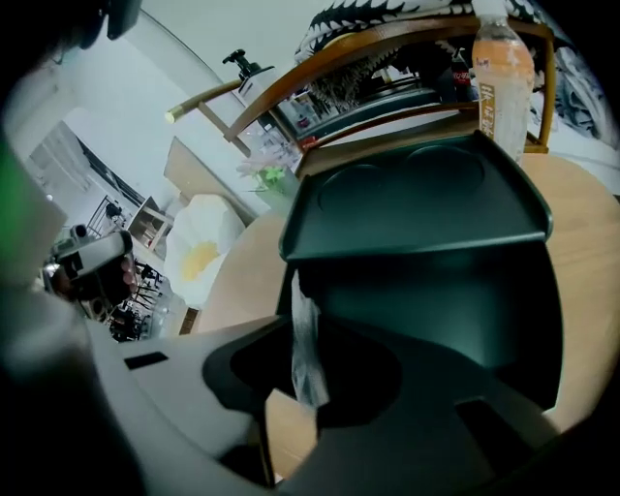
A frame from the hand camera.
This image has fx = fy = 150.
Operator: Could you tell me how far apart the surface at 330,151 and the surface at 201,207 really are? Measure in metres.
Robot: about 1.041 m
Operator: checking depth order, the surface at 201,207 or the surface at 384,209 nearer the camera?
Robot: the surface at 384,209
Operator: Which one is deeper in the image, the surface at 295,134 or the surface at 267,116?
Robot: the surface at 295,134
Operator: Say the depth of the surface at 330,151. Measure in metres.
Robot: about 0.464 m
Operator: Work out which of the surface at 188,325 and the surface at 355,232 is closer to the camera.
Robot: the surface at 355,232
